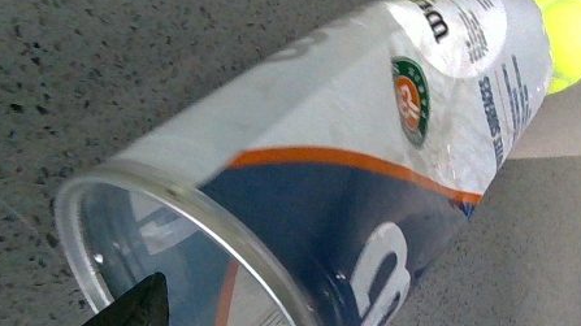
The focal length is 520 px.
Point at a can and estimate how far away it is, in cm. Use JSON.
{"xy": [293, 203], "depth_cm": 10.6}
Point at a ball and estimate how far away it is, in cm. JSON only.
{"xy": [569, 21], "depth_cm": 30.9}
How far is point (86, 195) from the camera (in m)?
0.12
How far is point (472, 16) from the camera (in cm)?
18.4
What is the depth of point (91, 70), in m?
0.14
